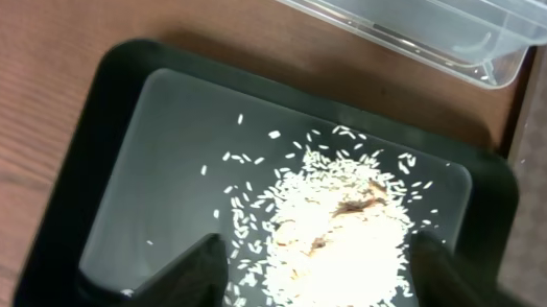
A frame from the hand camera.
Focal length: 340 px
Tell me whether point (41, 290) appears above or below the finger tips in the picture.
below
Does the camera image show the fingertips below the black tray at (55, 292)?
no
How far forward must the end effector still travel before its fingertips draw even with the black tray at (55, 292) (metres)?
0.076 m
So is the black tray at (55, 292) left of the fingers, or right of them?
left
